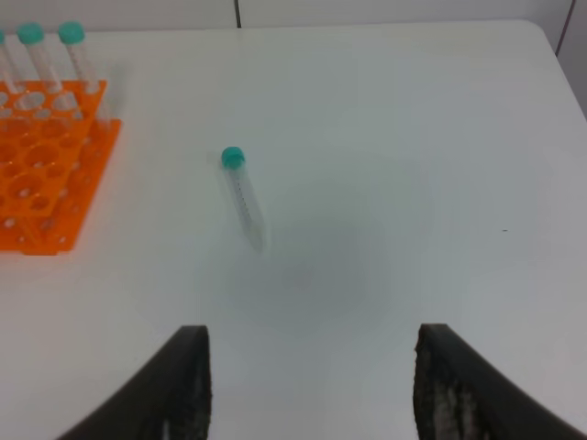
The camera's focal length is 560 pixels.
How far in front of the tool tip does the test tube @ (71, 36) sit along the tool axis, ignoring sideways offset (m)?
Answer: 0.201 meters
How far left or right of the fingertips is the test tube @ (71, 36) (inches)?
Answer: left: 4.3 inches
